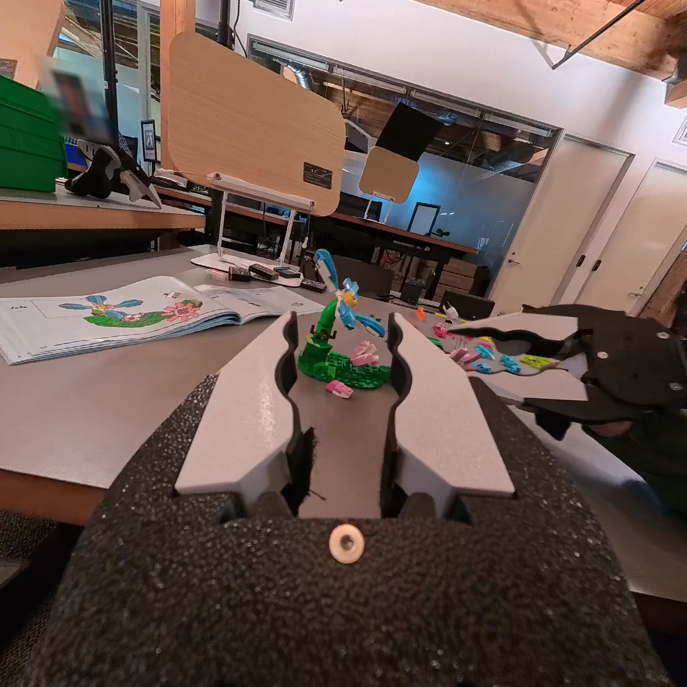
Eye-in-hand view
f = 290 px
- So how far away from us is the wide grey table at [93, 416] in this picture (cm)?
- The wide grey table at [93, 416] sits about 18.1 centimetres away.
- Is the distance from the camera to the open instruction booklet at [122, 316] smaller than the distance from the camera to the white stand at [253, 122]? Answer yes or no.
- Yes
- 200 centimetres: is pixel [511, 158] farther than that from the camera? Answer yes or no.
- Yes
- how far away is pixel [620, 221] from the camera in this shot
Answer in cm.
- Around 379.3 centimetres.
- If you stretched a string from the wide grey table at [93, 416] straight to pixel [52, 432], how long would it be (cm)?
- Just about 1.9 centimetres.
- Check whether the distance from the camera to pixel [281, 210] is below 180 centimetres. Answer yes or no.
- No
